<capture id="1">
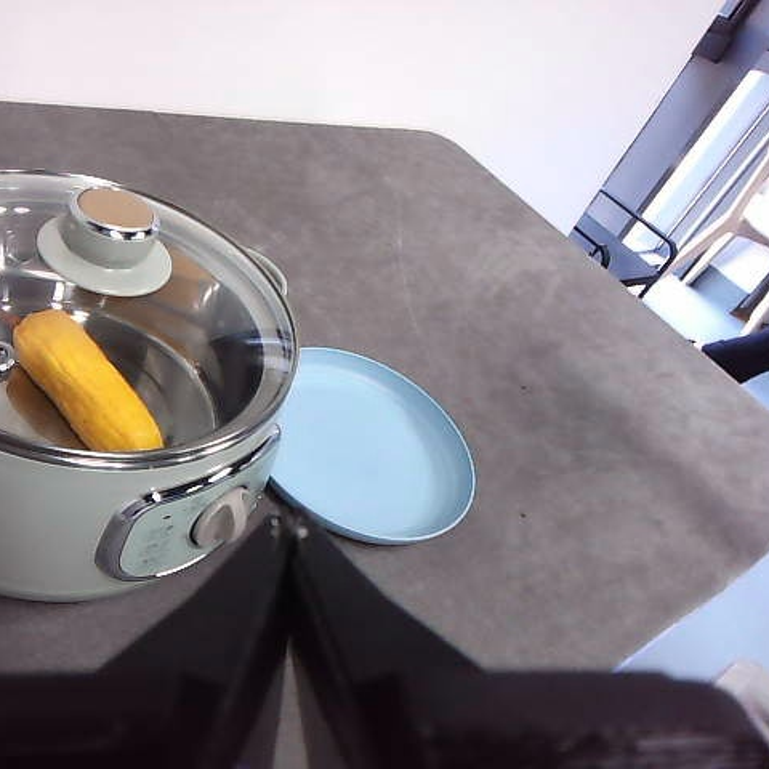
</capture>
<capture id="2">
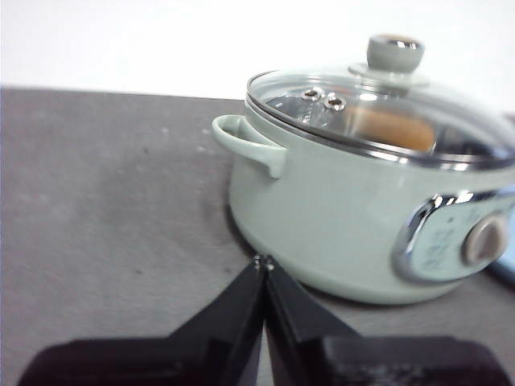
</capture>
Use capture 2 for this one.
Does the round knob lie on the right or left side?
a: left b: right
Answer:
b
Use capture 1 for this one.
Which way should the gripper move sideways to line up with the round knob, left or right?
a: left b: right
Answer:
a
